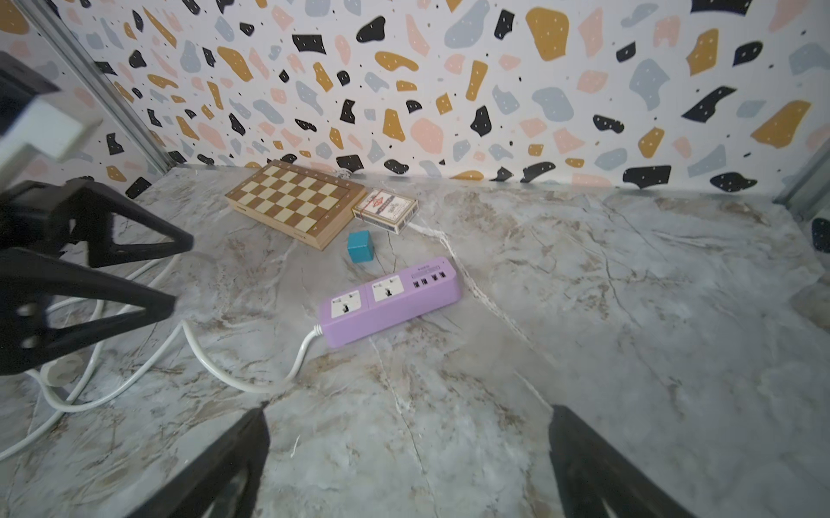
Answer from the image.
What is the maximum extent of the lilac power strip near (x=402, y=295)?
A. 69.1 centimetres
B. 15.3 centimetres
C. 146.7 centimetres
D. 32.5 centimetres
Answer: B. 15.3 centimetres
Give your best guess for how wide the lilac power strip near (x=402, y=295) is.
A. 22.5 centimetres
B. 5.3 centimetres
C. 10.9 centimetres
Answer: B. 5.3 centimetres
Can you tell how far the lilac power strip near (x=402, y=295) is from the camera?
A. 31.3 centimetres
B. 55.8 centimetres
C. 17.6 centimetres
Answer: A. 31.3 centimetres
